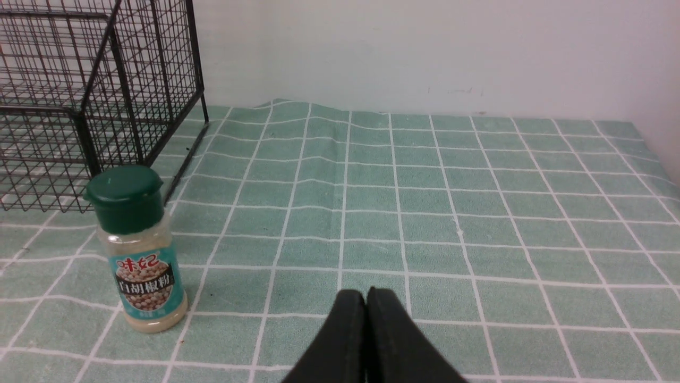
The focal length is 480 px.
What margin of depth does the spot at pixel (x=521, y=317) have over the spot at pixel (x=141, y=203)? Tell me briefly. Estimated 66mm.
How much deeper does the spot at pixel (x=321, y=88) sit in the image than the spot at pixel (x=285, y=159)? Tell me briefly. 86mm.
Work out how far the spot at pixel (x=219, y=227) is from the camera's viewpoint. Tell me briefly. Maybe 397mm.
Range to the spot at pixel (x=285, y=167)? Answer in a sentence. It's about 476mm away.
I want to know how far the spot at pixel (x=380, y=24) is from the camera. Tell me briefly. About 526mm from the camera.
